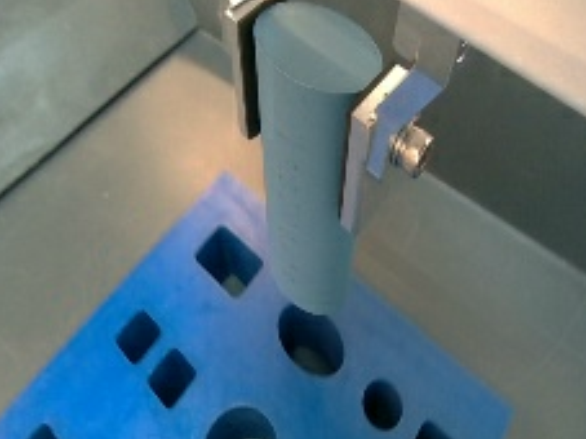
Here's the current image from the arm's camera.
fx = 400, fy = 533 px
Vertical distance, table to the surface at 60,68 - 3.5 centimetres
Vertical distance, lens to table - 27.4 centimetres
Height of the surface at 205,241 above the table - 4.9 centimetres
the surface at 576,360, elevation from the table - 0.0 centimetres
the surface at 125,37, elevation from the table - 2.6 centimetres
